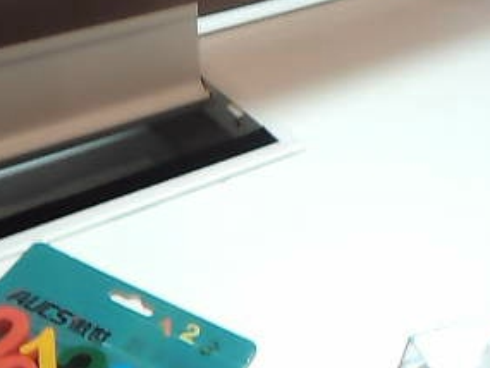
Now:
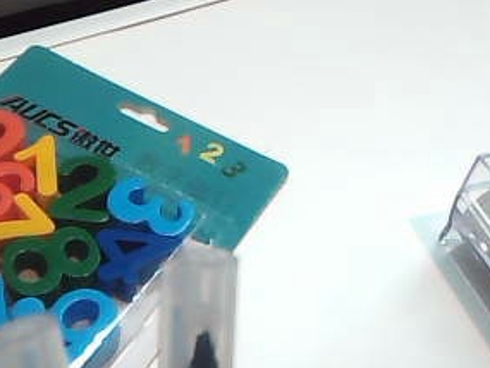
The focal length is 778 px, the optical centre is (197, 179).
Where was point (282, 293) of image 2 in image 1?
out of view
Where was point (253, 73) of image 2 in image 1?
[225, 255]
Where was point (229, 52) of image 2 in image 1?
[204, 237]
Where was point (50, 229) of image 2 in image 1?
out of view
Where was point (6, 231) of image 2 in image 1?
out of view
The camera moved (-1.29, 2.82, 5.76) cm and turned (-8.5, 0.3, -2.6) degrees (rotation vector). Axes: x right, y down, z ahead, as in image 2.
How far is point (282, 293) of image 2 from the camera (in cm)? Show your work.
Match in image 1: out of view, so can't triangulate
Depth by eye ~ 27.2 cm
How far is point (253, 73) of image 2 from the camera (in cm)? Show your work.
Match in image 1: (225, 255)
Lens distortion: small
With the camera's turn undone = (225, 255) rotated by (8.5, -0.3, 2.6) degrees = (220, 140)
Disparity in y = 140 - 73 = 67 px
Pixels from centre = 140 - 179 = -39 px
Depth = (focal length * move down - pixels from centre * move ahead) / disparity = (778 * 2.82 - (-39) * 5.76) / 67 = (2193.96 - (-224.64)) / 67 = 2418.6 / 67 = 36.1 cm
